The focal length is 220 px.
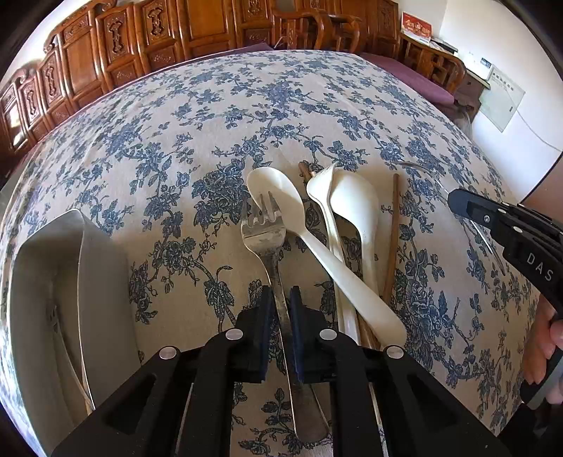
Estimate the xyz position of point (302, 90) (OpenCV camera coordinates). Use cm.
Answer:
(3.2, -21.7, 26.1)

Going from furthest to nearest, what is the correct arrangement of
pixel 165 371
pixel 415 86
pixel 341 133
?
pixel 415 86, pixel 341 133, pixel 165 371

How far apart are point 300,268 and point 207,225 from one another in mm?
74

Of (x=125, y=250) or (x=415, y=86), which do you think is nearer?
(x=125, y=250)

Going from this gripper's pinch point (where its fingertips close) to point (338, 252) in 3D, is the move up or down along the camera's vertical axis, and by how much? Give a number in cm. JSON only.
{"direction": "up", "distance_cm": 2.6}

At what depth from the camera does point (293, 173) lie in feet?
0.582

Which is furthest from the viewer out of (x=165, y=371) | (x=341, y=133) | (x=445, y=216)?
(x=341, y=133)

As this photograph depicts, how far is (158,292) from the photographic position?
12.8 cm

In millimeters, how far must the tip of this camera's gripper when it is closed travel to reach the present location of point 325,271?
33

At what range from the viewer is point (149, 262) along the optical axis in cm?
13.7

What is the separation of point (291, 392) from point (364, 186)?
0.140 meters

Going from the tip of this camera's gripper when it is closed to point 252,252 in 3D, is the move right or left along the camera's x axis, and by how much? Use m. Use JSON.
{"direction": "left", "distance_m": 0.019}

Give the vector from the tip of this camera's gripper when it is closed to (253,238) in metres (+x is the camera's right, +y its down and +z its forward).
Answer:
(-0.017, -0.035, 0.006)

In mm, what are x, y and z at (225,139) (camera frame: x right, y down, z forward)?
(-57, -102, 199)

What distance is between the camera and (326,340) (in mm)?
75

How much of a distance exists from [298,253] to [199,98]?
0.896ft

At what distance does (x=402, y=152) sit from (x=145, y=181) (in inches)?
10.73

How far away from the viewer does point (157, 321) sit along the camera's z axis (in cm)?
11.8

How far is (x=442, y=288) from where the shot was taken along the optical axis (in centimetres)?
13.2

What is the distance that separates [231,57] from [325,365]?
57.5 cm

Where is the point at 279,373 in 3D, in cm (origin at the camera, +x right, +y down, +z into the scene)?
(-0.1, 7.8, 10.8)

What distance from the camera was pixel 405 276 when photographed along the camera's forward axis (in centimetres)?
13.7

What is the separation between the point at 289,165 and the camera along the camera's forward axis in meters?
0.182

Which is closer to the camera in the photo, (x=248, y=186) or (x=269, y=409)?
(x=269, y=409)

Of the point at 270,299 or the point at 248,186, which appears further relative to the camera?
the point at 248,186

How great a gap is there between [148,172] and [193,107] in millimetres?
129

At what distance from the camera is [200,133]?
0.206 metres
